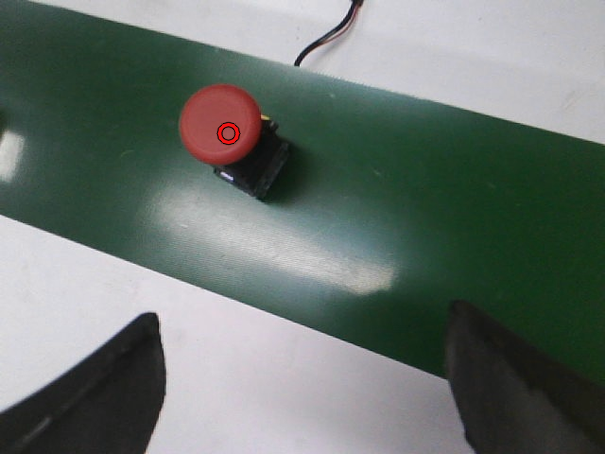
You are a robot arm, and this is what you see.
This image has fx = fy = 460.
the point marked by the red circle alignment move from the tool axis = 3.1 centimetres left; 3.7 centimetres up
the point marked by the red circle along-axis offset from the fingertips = 8.2 centimetres
